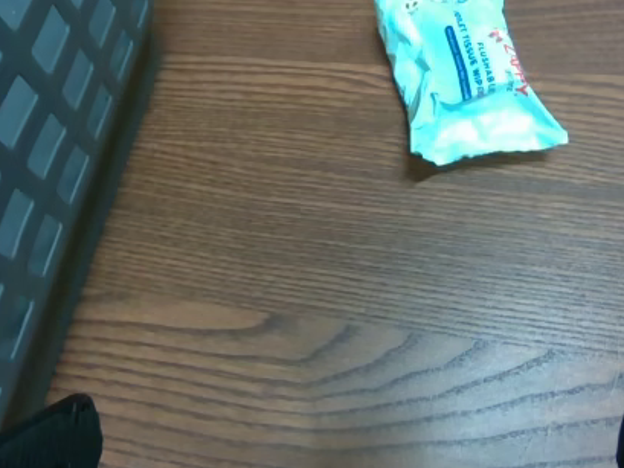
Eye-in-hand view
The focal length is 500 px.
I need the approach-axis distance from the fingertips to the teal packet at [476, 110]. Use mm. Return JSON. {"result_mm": 185}
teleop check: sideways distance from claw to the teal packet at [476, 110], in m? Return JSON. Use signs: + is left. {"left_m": -0.063}
